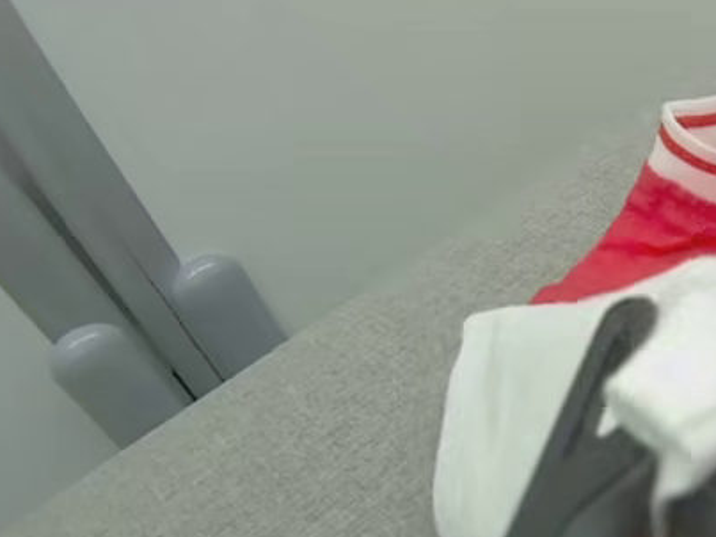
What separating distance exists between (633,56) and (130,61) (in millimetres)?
346

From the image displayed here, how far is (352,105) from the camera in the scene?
1.789 feet

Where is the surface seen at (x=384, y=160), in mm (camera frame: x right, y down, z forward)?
(18, -69, 573)

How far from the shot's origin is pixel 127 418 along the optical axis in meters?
0.557

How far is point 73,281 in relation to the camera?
518 mm

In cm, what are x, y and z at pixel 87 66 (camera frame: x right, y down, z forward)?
(-12.5, -9.8, 47.4)

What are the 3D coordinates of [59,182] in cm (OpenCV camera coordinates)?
(-14.2, -4.3, 49.3)

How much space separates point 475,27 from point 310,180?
14.1 centimetres

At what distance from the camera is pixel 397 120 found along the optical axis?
0.563 m

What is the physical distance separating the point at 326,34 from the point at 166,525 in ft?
1.156

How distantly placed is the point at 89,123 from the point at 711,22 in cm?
45.2

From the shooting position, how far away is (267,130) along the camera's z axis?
0.528 m

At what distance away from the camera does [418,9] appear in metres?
0.534

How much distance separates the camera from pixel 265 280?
57.4cm

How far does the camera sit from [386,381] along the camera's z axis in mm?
232

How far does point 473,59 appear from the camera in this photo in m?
0.567

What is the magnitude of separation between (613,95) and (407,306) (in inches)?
17.30
